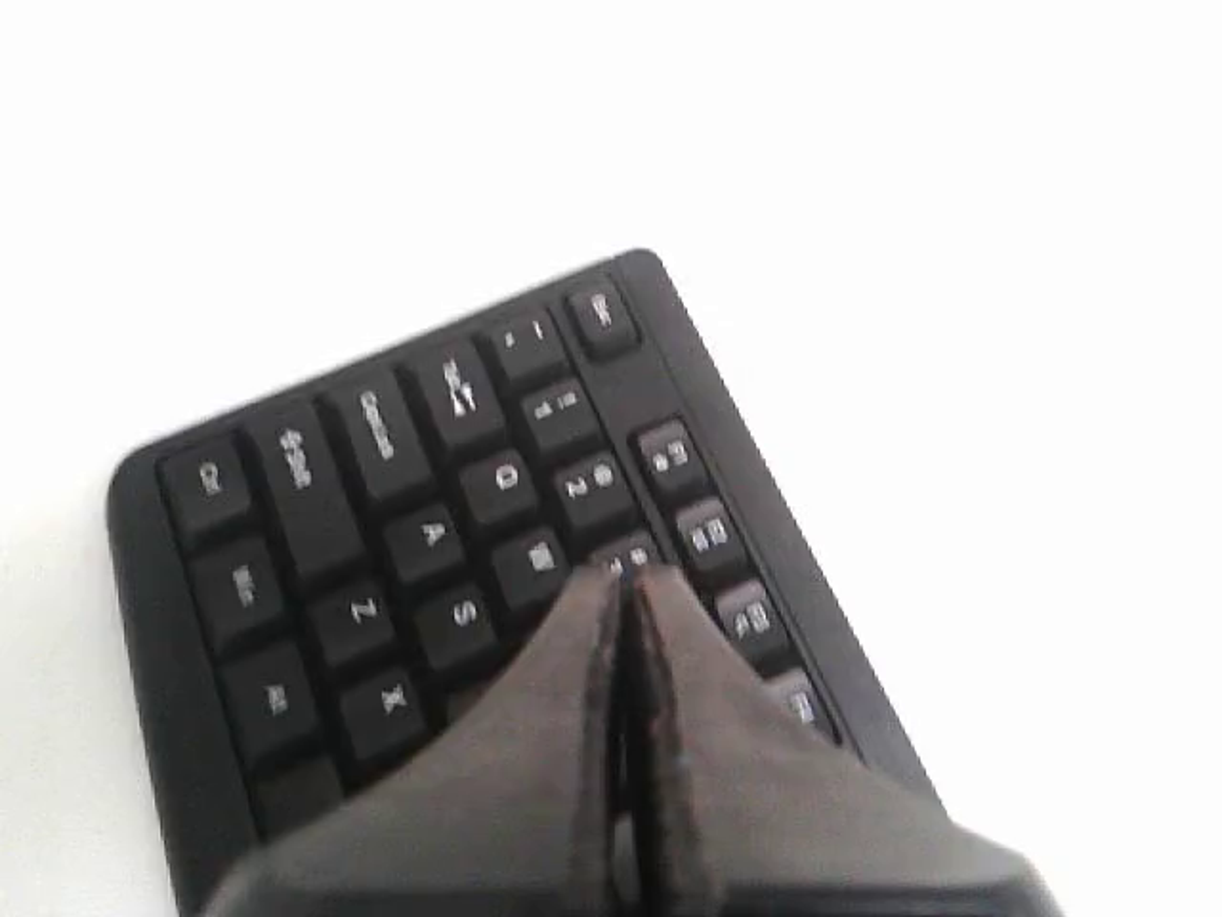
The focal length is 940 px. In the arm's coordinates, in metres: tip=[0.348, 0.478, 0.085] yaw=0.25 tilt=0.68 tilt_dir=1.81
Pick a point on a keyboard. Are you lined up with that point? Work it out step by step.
Keyboard: pixel (340, 553)
Where the gripper would land if lowered vertically: (604, 707)
Error right in the image ~ -0.057 m
Error up in the image ~ 0.030 m
Image right, in the arm's axes = (cos(yaw), sin(yaw)) = (cos(0.25), sin(0.25)) = (0.969, 0.247)
Image up, in the arm's axes = (-sin(yaw), cos(yaw)) = (-0.247, 0.969)
Move = error right * image right + error up * image up = -0.057 * (0.969, 0.247) + 0.030 * (-0.247, 0.969) = (-0.063, 0.015) m
Goal = tip + move = (0.348, 0.478) + (-0.063, 0.015) = (0.285, 0.493) m
Distance to move = sqrt((-0.063)**2 + 0.015**2) = 0.065 m
Lined up (within 0.02 m)? 0.065 >= 0.02, so no
